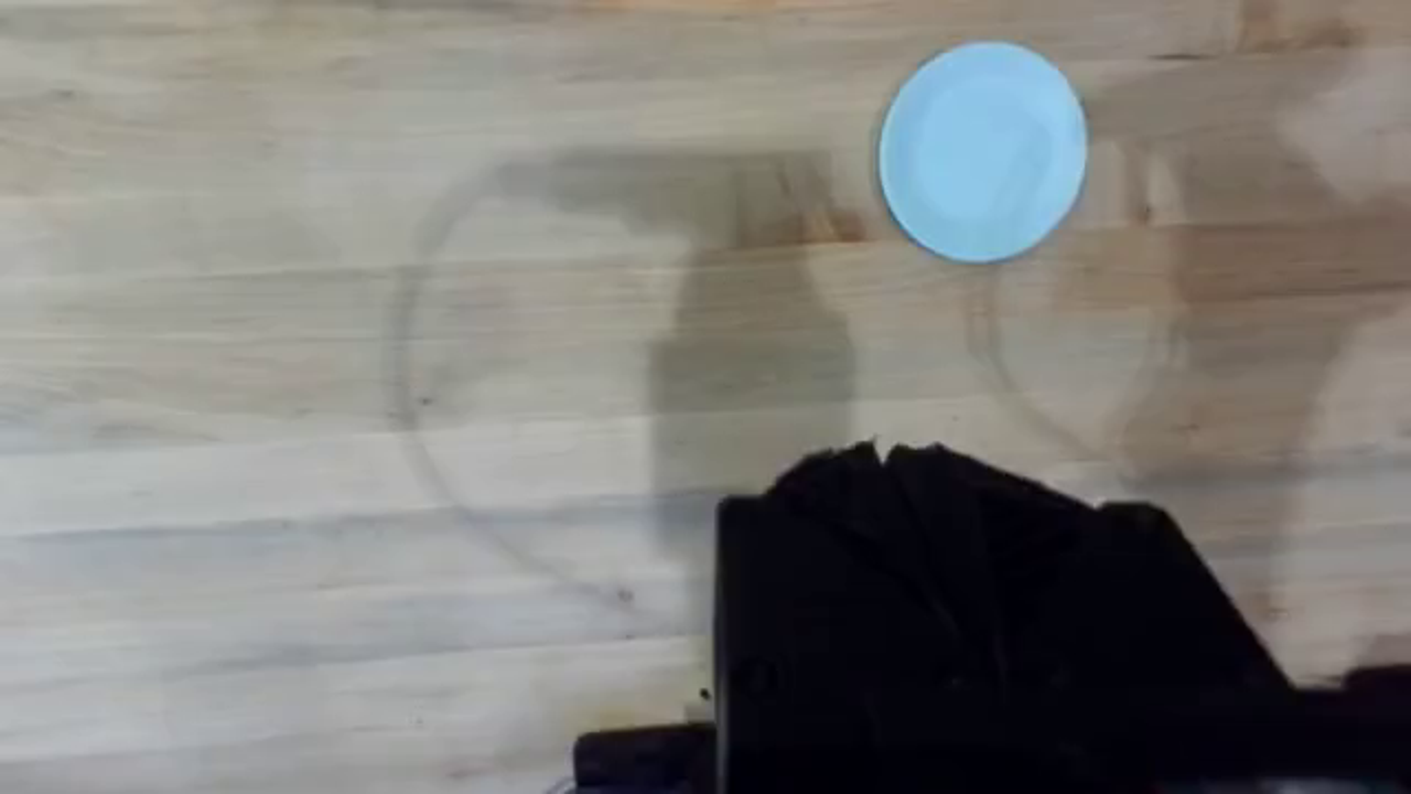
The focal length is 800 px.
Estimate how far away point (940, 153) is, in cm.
43.8
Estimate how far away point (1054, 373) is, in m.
0.470
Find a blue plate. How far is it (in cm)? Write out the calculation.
Pixel: (982, 151)
Endpoints: (982, 43), (982, 261)
Apparent size = 261 - 43 = 218 px
Actual size ≈ 11.5 cm
Depth = focal length × actual size / apparent size = 800 × 11.5 / 218 = 42.2 cm
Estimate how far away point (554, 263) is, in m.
0.441
